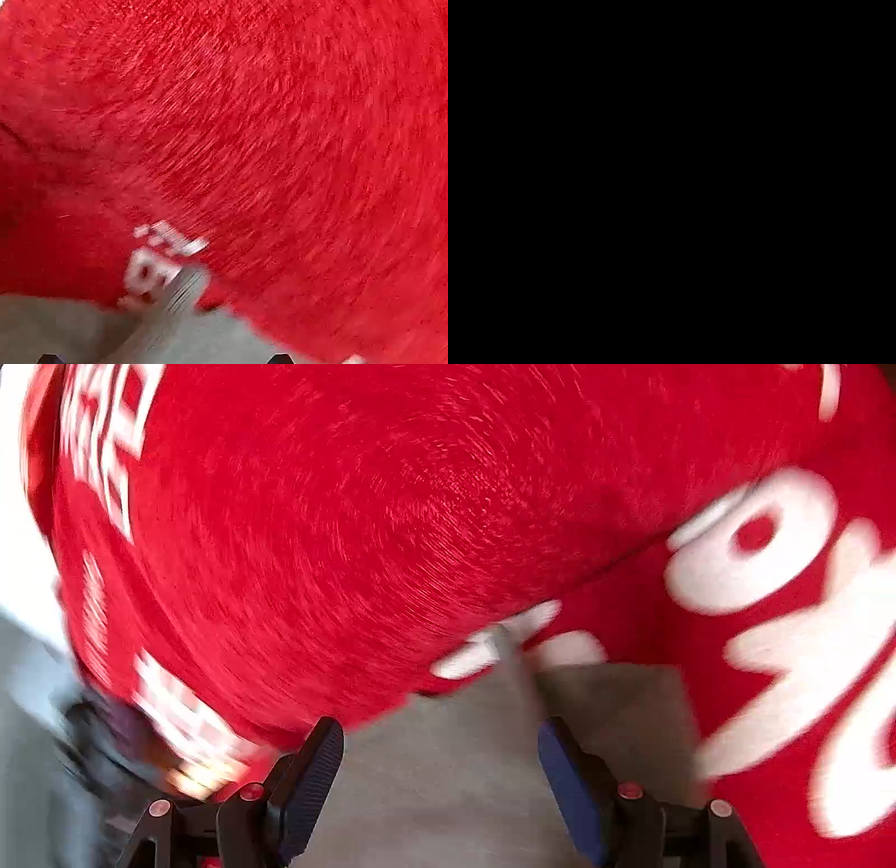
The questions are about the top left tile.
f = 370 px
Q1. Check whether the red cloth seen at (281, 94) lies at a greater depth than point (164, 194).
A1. no

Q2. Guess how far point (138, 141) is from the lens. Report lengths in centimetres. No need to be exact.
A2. It's about 19 cm away.

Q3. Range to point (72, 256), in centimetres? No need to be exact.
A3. Its depth is about 20 cm.

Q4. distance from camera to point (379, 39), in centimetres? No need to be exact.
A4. 16 cm, roughly.

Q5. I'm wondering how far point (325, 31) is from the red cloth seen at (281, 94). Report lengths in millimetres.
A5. Roughly 37 mm.

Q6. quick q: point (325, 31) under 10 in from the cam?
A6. yes

